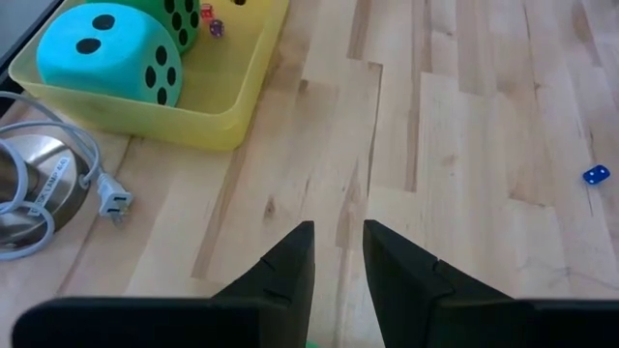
Which side of the image is free of the plug, right or left? -> right
Poking the plug so it moves toward the image's vertical centre line: right or left side? -> left
If the tiny blue die at 598,173 had been mistakenly moved to exactly where the green die at 168,14 is, which way would it need to go back in the image, left or right? -> right
After a pan to centre the green die at 168,14 that goes twice as far as needed, on which side of centre does the green die at 168,14 end up, right or left? -> right
If this photo were mirrored top-to-bottom, would the tiny blue die at 598,173 appear on the left or right of the teal die at 108,54? -> right
Is the teal die at 108,54 lost if only the right half of the frame is kept? -> yes
